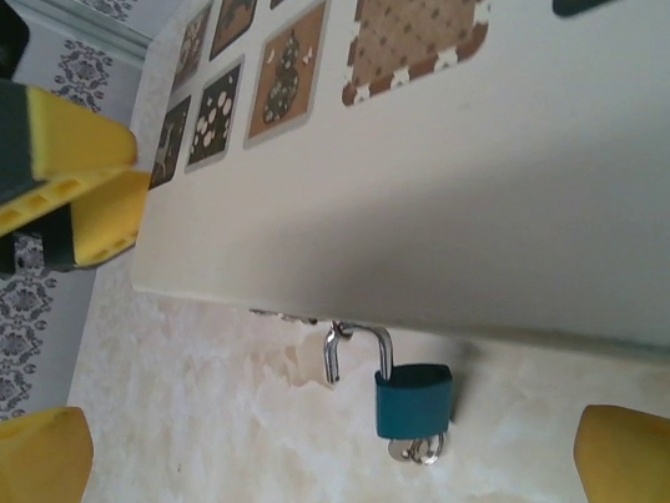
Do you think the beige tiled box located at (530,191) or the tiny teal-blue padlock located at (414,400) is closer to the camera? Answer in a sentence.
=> In the depth comparison of the beige tiled box located at (530,191) and the tiny teal-blue padlock located at (414,400), the closer one is the beige tiled box.
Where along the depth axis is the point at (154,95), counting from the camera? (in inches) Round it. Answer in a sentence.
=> The point at (154,95) appears at a camera distance of 25 inches.
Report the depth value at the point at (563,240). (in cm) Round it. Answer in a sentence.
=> From the lens, the point at (563,240) is about 6 centimetres away.
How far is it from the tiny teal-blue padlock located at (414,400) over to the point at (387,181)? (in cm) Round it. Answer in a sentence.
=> The point at (387,181) lies at a distance from the tiny teal-blue padlock located at (414,400) of about 8 centimetres.
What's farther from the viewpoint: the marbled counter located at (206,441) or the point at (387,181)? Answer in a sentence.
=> In terms of distance to the camera, between the marbled counter located at (206,441) and the point at (387,181) the larger belongs to the marbled counter located at (206,441).
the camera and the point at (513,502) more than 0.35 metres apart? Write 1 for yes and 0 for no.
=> 0
